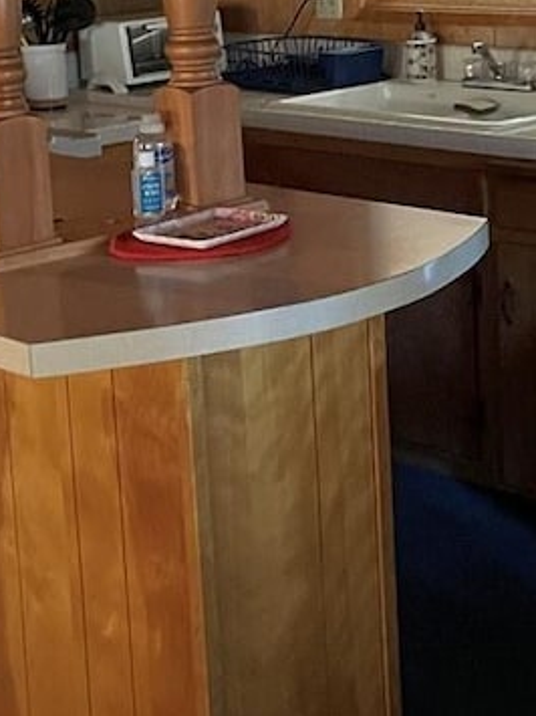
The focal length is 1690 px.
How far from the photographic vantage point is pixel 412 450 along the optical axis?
4.05 metres

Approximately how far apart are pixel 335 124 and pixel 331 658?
1936 mm

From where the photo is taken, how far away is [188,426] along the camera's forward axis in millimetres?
1970

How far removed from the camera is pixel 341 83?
4.39m

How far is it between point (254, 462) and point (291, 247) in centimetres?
31

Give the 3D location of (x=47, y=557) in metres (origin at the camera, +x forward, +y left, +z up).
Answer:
(2.23, 0.29, -0.26)

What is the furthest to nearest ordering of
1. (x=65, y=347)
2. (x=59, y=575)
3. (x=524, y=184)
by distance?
1. (x=524, y=184)
2. (x=59, y=575)
3. (x=65, y=347)

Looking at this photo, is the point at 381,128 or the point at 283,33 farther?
the point at 283,33

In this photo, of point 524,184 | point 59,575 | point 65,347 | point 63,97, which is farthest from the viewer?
point 63,97

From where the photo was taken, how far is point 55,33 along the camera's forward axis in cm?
462

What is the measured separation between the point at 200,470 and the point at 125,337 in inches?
8.3

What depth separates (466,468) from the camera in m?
3.93

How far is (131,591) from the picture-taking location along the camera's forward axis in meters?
2.11

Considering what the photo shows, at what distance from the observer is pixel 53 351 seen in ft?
6.07

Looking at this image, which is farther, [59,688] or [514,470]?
[514,470]

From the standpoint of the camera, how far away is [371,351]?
2.17 meters

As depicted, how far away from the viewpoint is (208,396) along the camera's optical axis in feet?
6.52

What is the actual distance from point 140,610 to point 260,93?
246 centimetres

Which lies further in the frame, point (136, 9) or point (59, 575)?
point (136, 9)

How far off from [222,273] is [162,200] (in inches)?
11.7

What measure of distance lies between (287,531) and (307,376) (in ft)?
0.63

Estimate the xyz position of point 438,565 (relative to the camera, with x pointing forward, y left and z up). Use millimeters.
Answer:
(3553, -351, -426)

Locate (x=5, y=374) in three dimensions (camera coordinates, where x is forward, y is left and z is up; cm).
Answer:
(222, 34, -2)
